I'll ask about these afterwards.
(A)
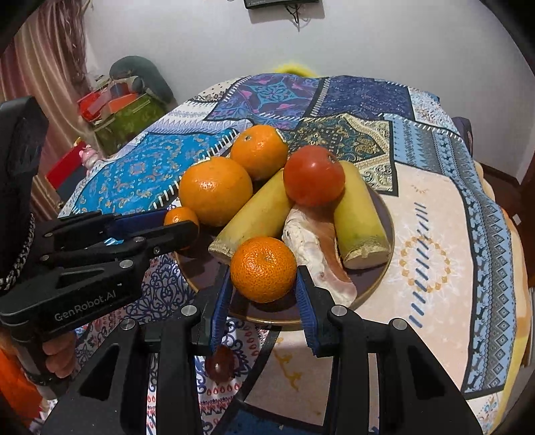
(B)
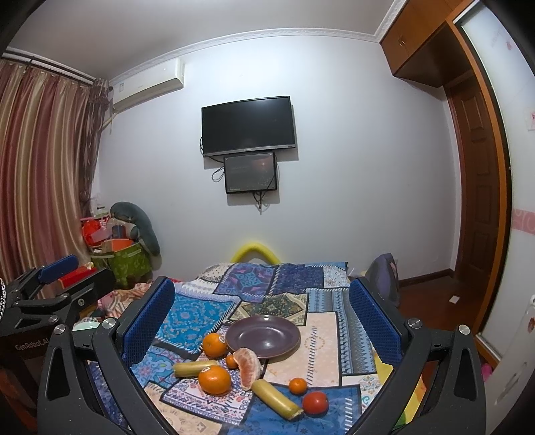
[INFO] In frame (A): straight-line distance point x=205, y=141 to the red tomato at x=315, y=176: 254 millimeters
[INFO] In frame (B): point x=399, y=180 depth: 1454 millimeters
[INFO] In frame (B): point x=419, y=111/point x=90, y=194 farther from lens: point x=90, y=194
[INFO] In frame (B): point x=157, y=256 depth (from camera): 1769 millimeters
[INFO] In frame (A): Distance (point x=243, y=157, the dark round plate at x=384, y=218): 142 millimeters
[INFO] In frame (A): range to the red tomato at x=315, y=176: 140 millimeters
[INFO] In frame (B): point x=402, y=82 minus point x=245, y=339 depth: 809 millimeters
